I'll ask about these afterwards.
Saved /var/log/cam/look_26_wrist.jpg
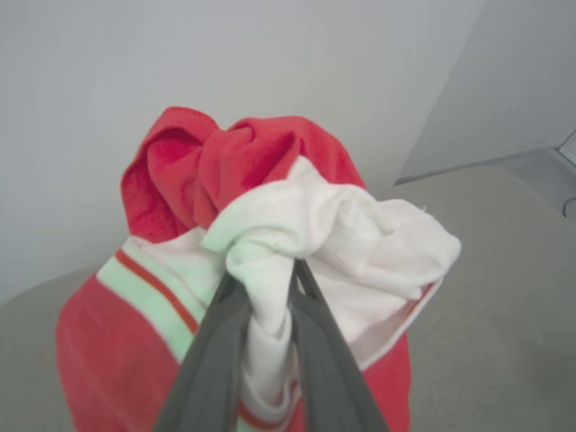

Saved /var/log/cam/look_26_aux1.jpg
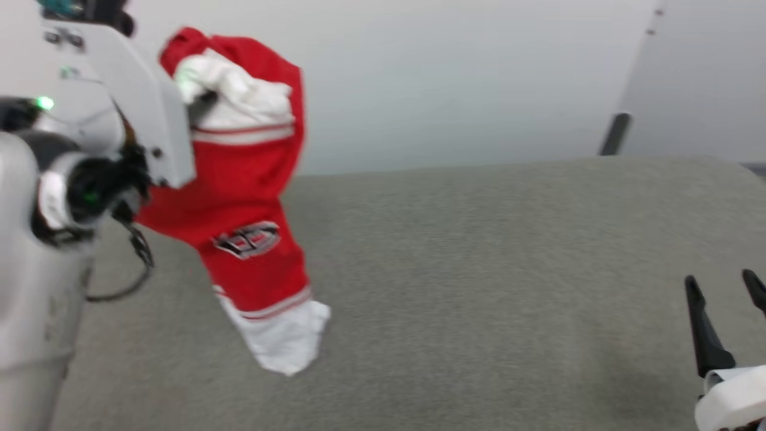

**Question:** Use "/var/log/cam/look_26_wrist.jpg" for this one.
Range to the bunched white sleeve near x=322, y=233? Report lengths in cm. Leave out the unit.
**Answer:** 8.7

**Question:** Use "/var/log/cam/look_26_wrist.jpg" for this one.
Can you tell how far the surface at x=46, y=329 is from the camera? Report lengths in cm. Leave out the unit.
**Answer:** 39.8

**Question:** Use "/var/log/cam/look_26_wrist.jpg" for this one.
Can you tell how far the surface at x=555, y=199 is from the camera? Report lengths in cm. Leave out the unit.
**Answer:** 120.9

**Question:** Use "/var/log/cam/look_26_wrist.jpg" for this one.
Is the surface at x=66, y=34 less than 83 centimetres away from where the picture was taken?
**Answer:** yes

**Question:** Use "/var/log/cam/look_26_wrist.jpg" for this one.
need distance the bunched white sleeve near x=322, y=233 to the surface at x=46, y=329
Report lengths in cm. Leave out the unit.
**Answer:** 50.5

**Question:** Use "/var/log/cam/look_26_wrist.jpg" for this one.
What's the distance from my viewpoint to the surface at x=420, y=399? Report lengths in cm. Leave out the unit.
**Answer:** 37.1

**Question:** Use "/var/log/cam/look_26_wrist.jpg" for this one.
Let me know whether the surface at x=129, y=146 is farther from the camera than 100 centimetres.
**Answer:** no

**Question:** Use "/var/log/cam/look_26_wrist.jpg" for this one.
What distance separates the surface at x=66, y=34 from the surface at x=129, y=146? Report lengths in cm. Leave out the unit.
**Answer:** 18.0

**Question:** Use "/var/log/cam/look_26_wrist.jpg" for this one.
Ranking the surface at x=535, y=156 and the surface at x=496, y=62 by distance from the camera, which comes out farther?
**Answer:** surface at x=535, y=156

